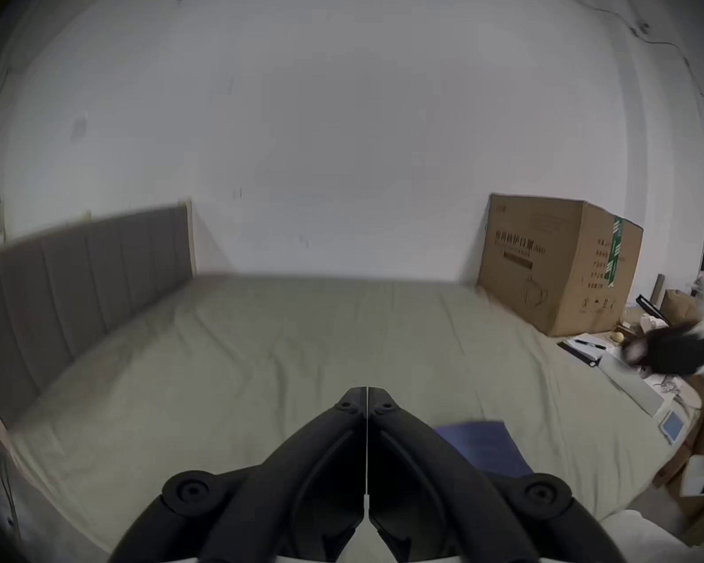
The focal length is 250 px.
The estimated depth of the spot at 166,302 from the camera is 79.4 cm.
Comparing the spot at 547,280 with the spot at 556,110, the nearer to the camera is the spot at 547,280.
The distance from the camera to the spot at 550,177 is 109.7 cm.
